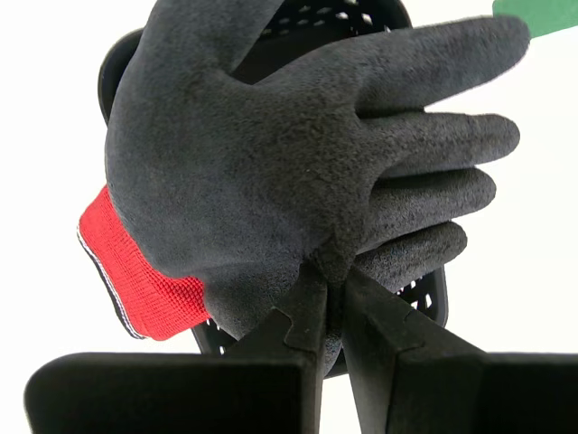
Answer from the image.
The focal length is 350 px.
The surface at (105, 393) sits 1.4 inches from the camera.
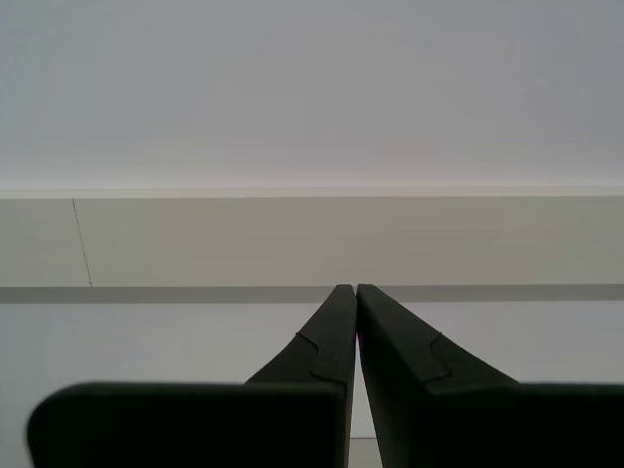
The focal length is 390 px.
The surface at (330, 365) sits 2.4 inches from the camera.
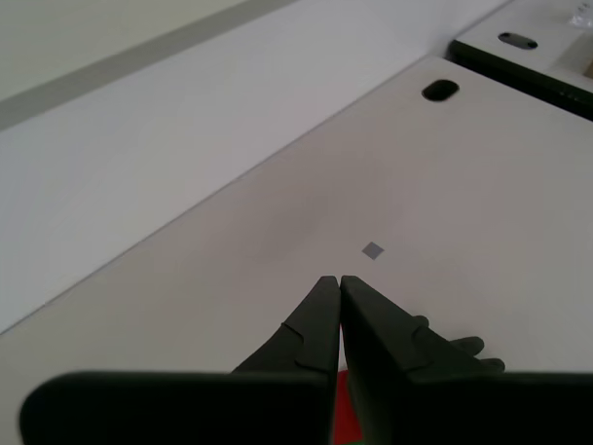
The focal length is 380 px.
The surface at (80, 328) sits 20.6 inches from the camera.
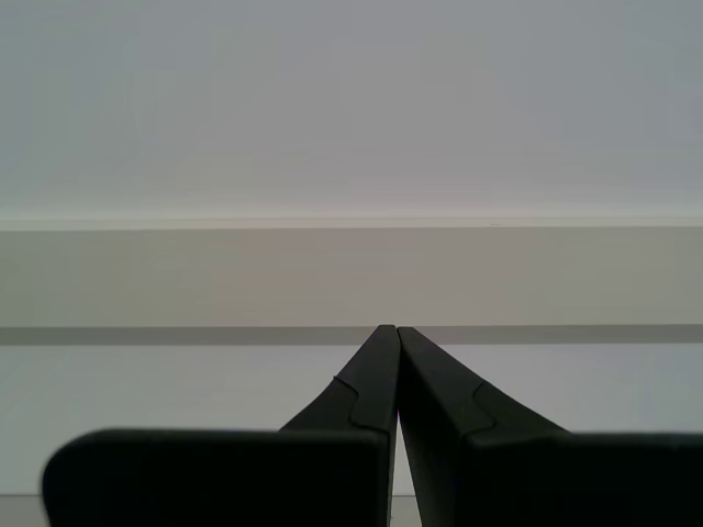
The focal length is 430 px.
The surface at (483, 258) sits 15.2 inches from the camera.
